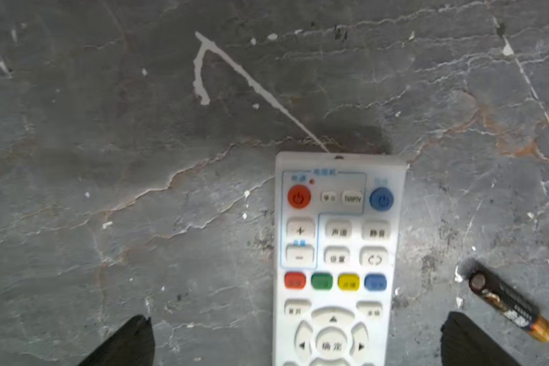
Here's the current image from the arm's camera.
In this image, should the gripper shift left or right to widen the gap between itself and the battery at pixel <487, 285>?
Left
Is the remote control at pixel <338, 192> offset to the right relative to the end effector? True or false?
True
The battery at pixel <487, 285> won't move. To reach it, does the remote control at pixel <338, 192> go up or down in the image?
Down
